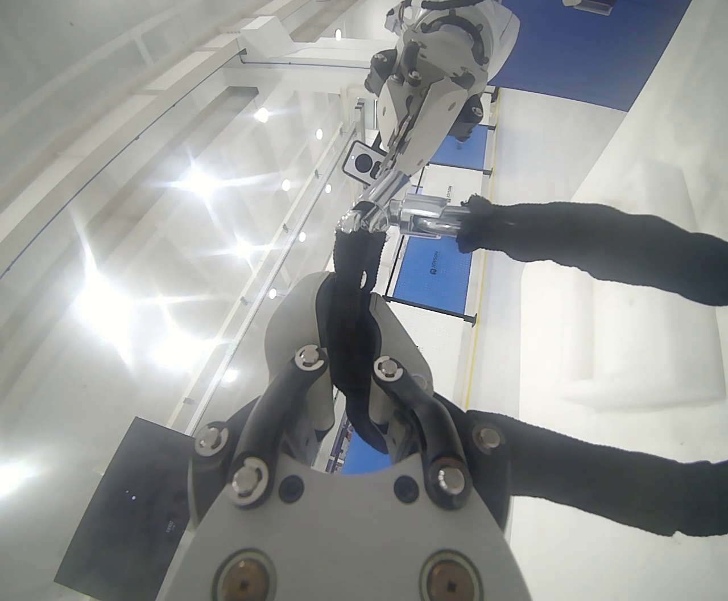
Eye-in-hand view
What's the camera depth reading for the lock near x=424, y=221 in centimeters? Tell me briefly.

It's roughly 11 centimetres from the lens.

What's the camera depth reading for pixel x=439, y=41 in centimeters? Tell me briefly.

It's roughly 19 centimetres from the lens.

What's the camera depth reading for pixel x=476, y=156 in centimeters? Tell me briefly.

It's roughly 408 centimetres from the lens.

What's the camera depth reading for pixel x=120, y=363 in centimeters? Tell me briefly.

It's roughly 327 centimetres from the lens.

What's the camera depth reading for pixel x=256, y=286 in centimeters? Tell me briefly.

It's roughly 435 centimetres from the lens.

